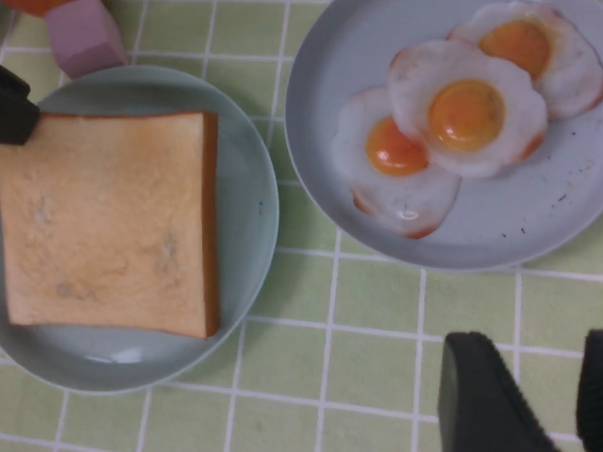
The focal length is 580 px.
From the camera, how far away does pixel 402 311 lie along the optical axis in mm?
310

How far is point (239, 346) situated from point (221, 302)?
0.026 m

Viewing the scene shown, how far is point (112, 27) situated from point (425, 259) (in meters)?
0.234

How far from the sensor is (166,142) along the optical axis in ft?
1.026

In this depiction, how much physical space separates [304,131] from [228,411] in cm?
16.1

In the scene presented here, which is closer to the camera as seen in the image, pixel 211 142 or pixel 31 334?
pixel 211 142

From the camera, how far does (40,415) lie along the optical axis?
32.7 cm

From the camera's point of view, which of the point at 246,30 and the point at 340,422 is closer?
the point at 340,422

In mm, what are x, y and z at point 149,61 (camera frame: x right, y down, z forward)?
(-98, -105, 377)

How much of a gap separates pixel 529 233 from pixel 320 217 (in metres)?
0.112

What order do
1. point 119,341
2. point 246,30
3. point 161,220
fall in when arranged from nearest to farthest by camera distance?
point 161,220, point 119,341, point 246,30

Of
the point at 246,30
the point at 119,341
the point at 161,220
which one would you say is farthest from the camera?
the point at 246,30

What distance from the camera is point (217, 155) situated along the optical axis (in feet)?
1.047

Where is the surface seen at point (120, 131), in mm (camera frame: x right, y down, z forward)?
(-99, -51, 318)

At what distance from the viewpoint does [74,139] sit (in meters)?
0.320

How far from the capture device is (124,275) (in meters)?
0.300

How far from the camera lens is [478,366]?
0.096 m

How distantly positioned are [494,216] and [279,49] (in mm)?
166

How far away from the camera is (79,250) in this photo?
0.301 metres

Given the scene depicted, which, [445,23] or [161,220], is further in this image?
[445,23]

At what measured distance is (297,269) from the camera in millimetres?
326

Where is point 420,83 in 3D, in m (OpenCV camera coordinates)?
(0.065, -0.078, 0.320)

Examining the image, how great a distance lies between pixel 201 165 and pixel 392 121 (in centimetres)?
10.8
